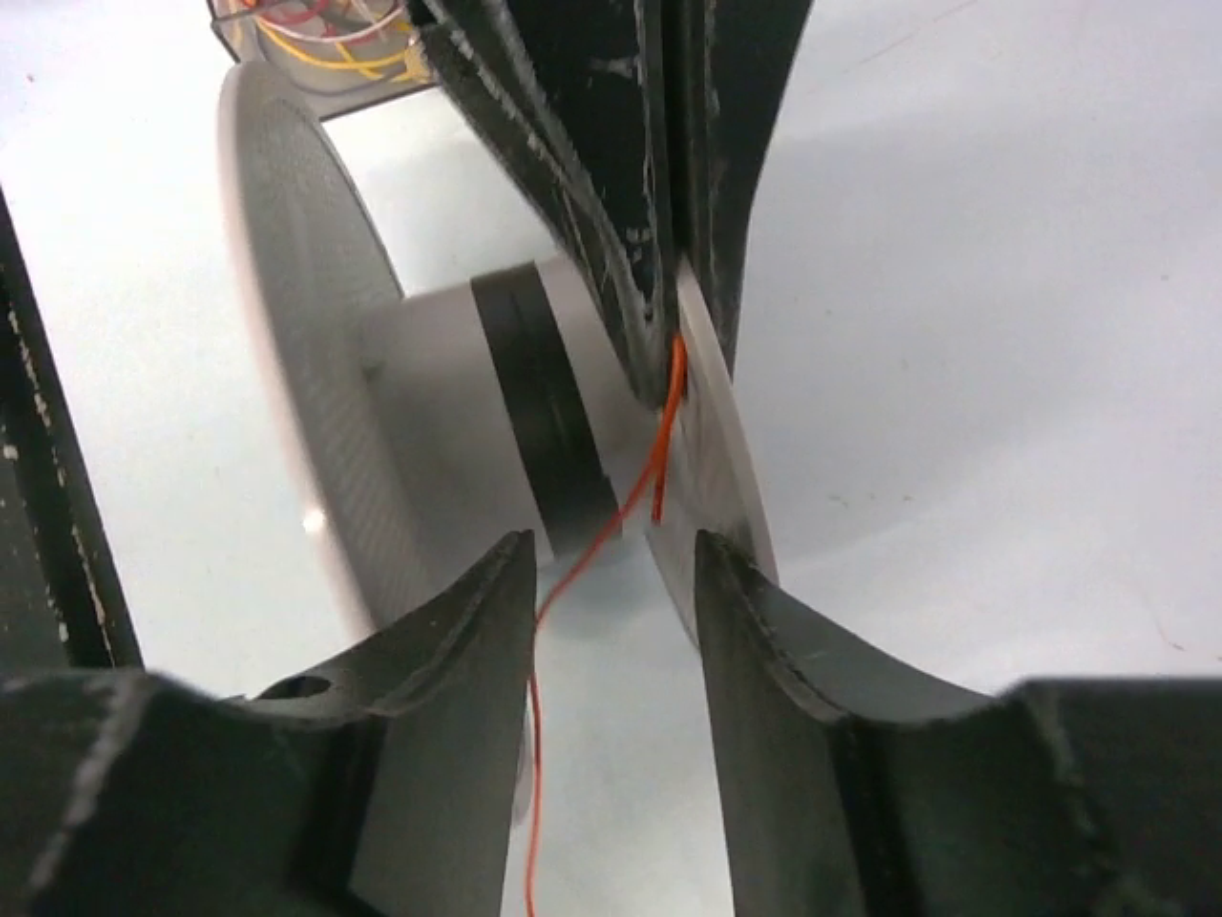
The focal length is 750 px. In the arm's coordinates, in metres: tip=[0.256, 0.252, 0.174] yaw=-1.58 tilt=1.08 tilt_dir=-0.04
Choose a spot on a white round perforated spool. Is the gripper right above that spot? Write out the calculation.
White round perforated spool: pixel (711, 476)
Going straight down, the gripper lands at: (594, 579)
Error right in the image ≈ 0.016 m
Error up in the image ≈ 0.011 m
Image right, in the arm's axes = (cos(yaw), sin(yaw)) = (cos(-1.58), sin(-1.58)) = (-0.009, -1.000)
Image up, in the arm's axes = (-sin(yaw), cos(yaw)) = (1.000, -0.009)
Move = error right × image right + error up × image up = 0.016 × (-0.009, -1.000) + 0.011 × (1.000, -0.009) = (0.011, -0.016) m
New position = tip + move = (0.256, 0.252) + (0.011, -0.016) = (0.267, 0.236) m
Distance to move = √(0.011² + (-0.016)²) = 0.019 m
Lined up (within 0.02 m)? 0.019 < 0.02, so yes
